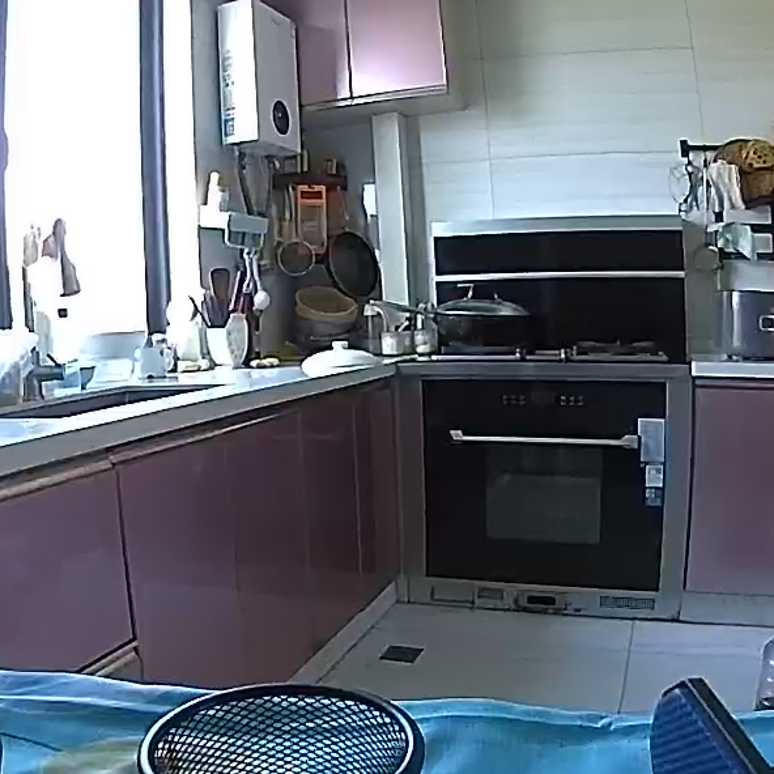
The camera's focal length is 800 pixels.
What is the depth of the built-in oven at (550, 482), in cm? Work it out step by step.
Physical size ≈ 75.0 cm
Edges: (547, 610), (553, 374)
Apparent size = sqrt((553 - 547)^2 + (610 - 374)^2) = 236 px
Distance from the camera = focal length * physical size / apparent size = 800 * 75.0 / 236 = 254.2 cm
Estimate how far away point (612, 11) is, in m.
2.510
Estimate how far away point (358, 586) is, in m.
2.395
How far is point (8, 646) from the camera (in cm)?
105.1
